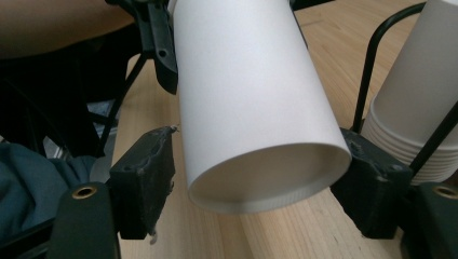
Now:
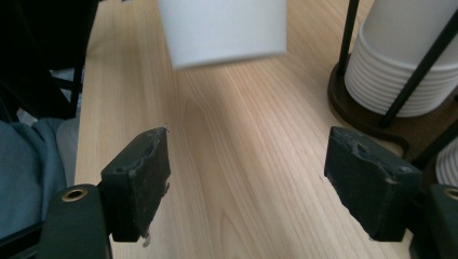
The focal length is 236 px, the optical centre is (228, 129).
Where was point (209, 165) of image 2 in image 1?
[229, 217]
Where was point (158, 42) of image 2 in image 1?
hidden
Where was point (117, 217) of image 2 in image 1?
on the gripper
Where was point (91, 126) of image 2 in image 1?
hidden
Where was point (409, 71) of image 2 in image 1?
[418, 148]
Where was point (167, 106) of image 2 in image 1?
hidden
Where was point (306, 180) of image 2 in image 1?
[321, 241]
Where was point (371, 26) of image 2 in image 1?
[381, 104]
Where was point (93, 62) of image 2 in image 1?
[128, 109]
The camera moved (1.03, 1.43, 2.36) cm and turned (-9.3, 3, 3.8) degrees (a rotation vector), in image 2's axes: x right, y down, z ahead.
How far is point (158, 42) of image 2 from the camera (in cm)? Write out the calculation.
Match in image 1: hidden, so can't triangulate
Estimated depth ≈ 32.5 cm
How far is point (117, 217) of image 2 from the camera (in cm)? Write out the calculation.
Match in image 1: it moves with the camera, so can't triangulate
Estimated depth ≈ 6.7 cm
